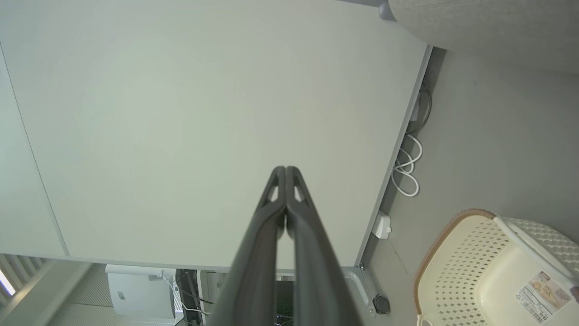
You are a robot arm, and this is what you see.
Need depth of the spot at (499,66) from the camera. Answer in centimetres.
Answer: Close to 46.7 cm.
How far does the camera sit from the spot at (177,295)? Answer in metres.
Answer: It's 1.072 m away.
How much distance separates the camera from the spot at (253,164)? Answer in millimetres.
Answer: Approximately 711 mm.
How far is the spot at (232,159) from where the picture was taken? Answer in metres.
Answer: 0.698 m.
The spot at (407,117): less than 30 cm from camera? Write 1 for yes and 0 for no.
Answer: 0
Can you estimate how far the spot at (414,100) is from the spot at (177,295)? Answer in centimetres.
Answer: 132.0 cm
